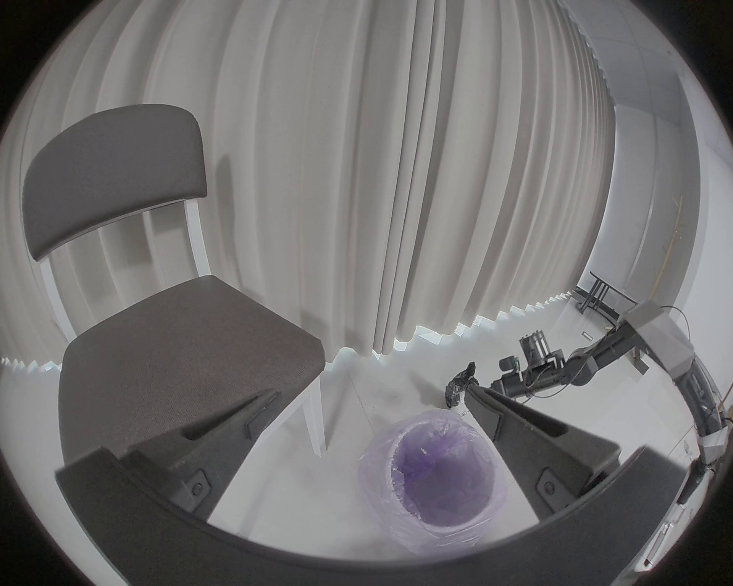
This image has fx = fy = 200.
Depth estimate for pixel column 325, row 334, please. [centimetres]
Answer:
65.8 cm
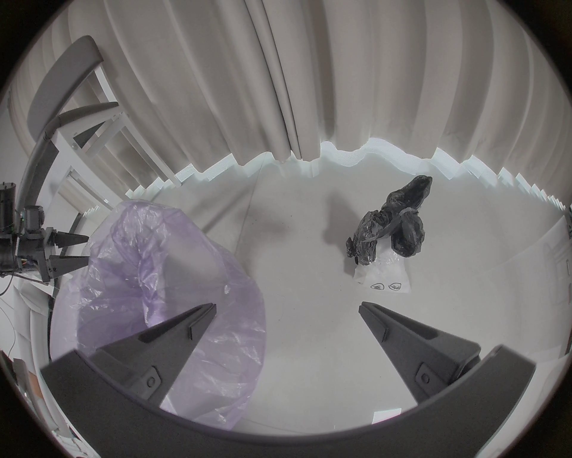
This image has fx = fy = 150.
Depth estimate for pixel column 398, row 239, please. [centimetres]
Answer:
16.4 cm
